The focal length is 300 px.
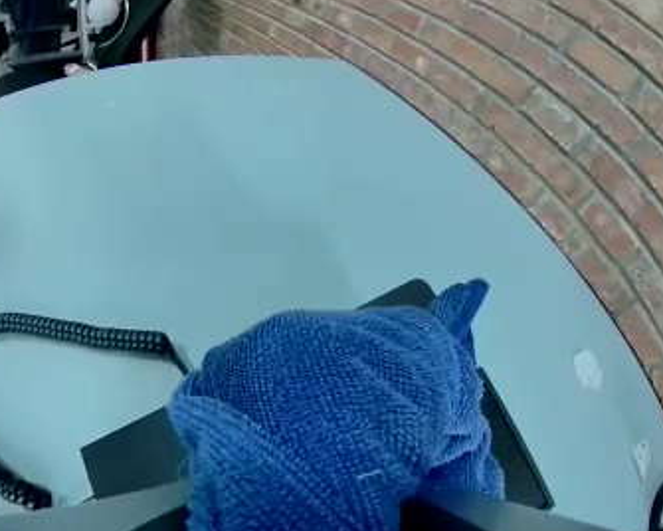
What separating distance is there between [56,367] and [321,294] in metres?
0.200

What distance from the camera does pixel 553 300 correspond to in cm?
35.5

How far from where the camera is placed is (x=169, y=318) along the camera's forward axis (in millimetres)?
190

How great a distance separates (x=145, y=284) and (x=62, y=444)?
12.2cm

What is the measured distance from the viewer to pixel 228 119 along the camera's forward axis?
36.1 centimetres

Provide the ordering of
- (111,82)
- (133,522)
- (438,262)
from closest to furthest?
(133,522) < (438,262) < (111,82)

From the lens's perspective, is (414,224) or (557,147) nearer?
(414,224)

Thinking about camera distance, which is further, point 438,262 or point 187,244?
point 438,262

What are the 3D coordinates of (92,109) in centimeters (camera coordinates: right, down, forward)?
(-30.2, -21.2, 30.9)

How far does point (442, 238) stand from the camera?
0.342m

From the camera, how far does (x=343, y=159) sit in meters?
0.377

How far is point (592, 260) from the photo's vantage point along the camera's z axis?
16.25 inches

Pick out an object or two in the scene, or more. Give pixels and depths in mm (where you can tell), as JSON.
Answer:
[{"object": "telephone", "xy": [135, 448]}, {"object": "bunched blue cloth", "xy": [331, 474], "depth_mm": 63}]

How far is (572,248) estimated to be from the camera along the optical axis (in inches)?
17.18

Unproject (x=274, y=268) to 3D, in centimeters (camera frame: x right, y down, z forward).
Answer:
(-4.7, 0.2, 24.3)

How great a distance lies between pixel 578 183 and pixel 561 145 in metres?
0.066

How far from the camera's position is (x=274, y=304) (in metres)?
0.223

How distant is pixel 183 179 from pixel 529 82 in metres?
0.532
